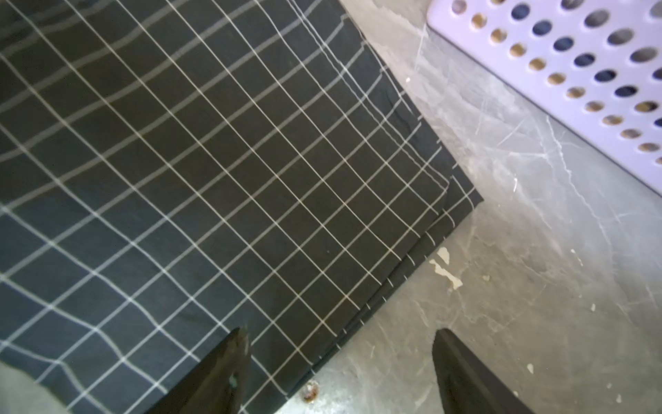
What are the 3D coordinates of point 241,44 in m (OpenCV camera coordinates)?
(-0.054, -0.088, 0.134)

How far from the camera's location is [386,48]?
0.150 meters

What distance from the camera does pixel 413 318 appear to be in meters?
0.130

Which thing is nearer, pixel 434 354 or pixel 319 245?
pixel 434 354

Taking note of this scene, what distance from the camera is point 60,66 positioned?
0.382 ft

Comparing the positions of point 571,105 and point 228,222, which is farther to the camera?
point 571,105

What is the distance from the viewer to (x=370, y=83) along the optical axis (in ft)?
0.476

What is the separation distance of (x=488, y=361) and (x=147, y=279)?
187 millimetres

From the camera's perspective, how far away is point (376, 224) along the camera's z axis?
13.4cm

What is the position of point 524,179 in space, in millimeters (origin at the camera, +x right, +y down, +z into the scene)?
(126, -18, 154)

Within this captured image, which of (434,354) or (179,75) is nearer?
(434,354)

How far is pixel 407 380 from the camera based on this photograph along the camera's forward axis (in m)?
0.125

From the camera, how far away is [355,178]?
0.445 feet

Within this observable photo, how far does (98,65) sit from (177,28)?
1.70 inches

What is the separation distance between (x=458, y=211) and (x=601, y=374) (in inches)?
5.14

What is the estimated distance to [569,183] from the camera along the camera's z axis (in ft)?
0.523

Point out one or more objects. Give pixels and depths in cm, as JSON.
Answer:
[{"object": "pillowcase", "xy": [214, 161], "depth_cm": 12.4}, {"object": "basket wall", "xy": [573, 71], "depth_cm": 12.9}]
